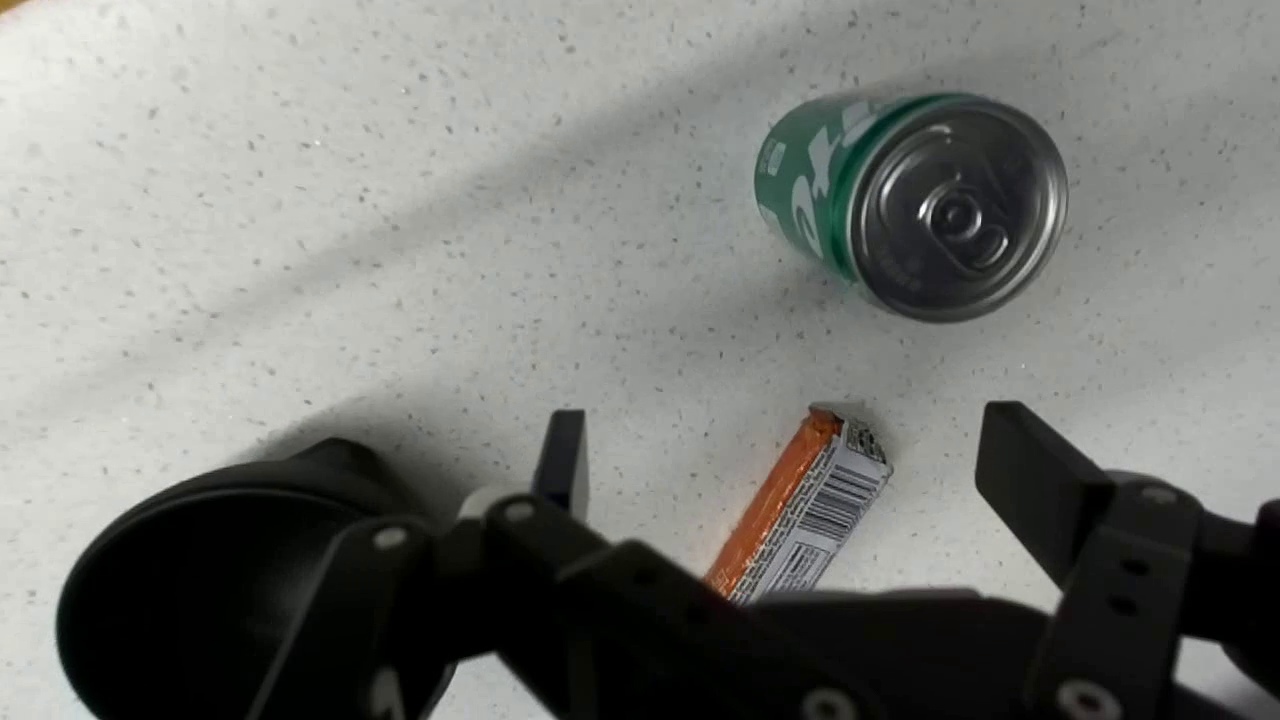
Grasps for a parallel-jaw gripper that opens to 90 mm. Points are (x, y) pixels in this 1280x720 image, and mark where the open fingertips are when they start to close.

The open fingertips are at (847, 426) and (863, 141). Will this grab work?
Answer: No

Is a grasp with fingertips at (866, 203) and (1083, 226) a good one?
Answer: No

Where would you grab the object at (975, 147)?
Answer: [[843, 325], [967, 53]]

